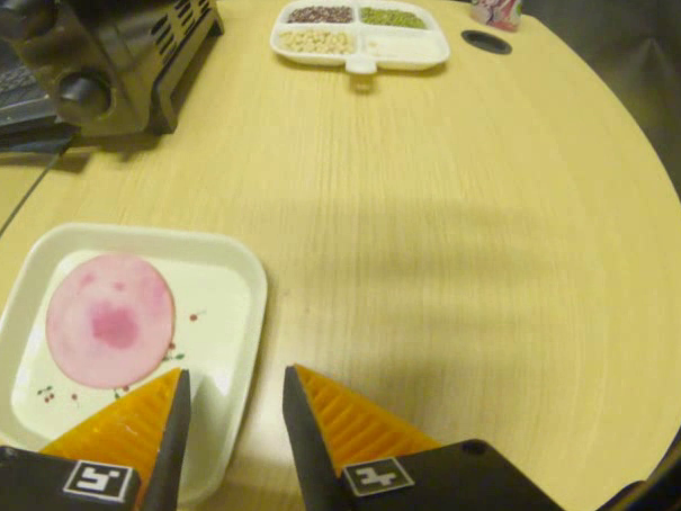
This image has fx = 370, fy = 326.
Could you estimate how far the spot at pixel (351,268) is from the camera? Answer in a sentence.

The spot at pixel (351,268) appears at a camera distance of 6.7 in.

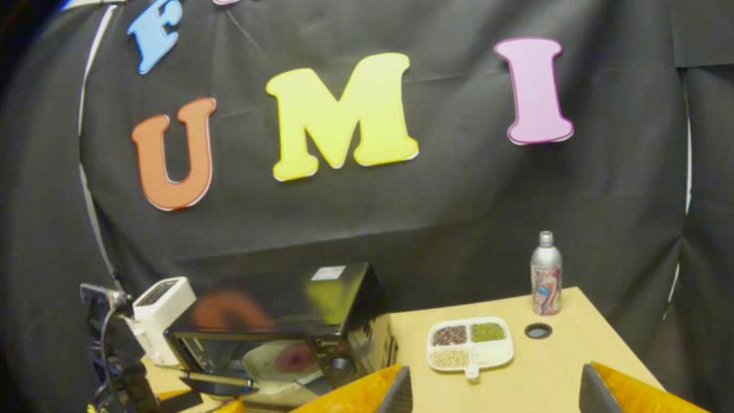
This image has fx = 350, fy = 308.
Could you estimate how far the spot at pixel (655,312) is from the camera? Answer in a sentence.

The spot at pixel (655,312) appears at a camera distance of 26.1 in.

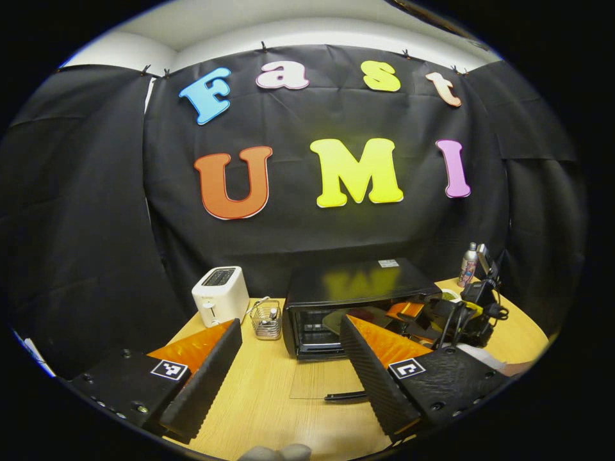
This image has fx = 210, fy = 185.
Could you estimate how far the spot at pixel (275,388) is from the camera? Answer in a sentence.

The spot at pixel (275,388) appears at a camera distance of 11.3 in.

